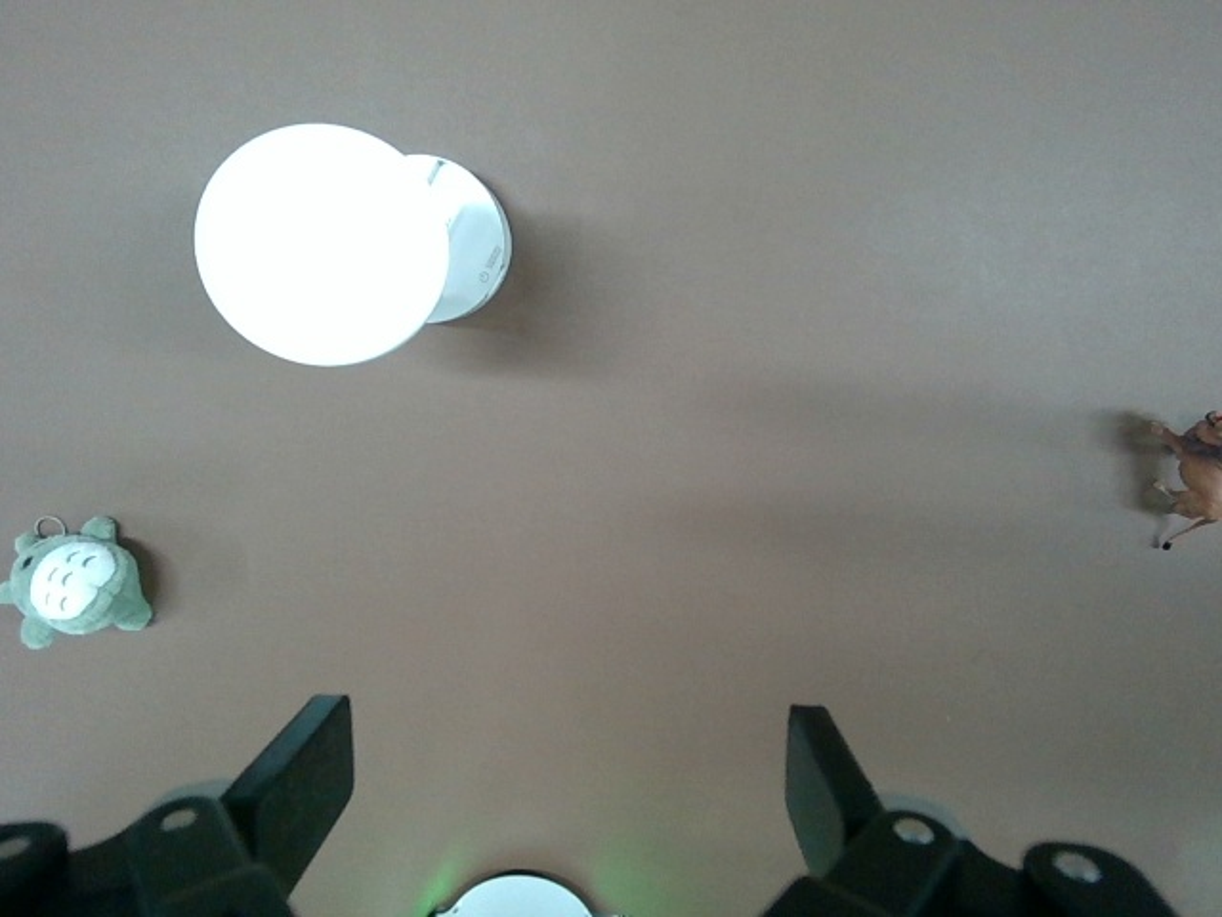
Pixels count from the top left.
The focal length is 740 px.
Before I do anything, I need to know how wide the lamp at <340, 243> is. 11.4 cm
